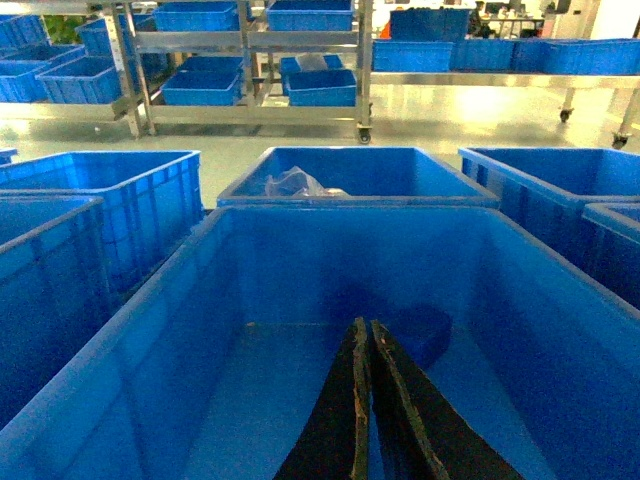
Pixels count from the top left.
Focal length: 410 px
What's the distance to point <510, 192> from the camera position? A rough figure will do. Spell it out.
sixty-six centimetres
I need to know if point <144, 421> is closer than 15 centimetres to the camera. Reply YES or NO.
NO
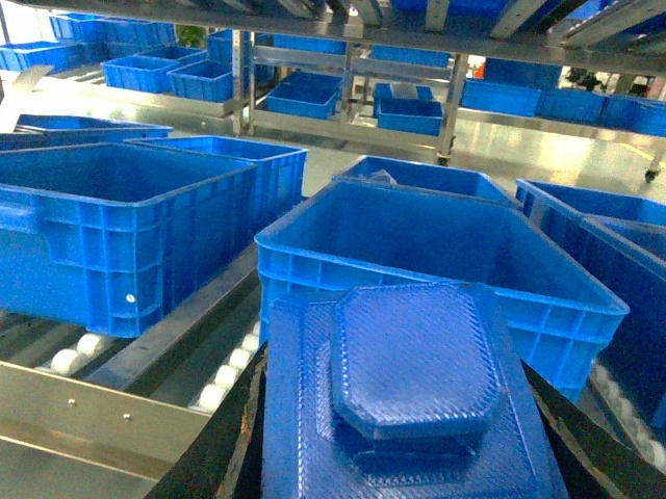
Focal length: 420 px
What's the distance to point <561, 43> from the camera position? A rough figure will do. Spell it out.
ninety-three centimetres
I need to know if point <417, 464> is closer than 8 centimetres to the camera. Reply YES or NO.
YES
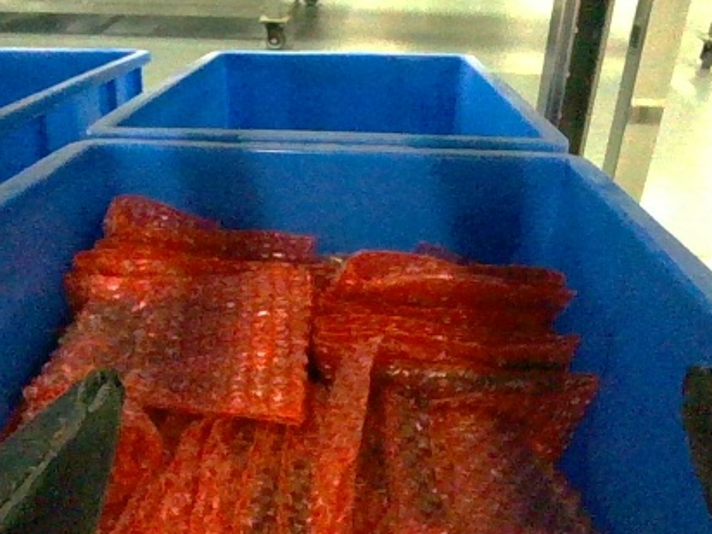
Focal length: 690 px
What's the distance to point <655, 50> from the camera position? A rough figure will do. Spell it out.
seventy centimetres
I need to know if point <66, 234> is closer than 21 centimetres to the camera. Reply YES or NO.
NO
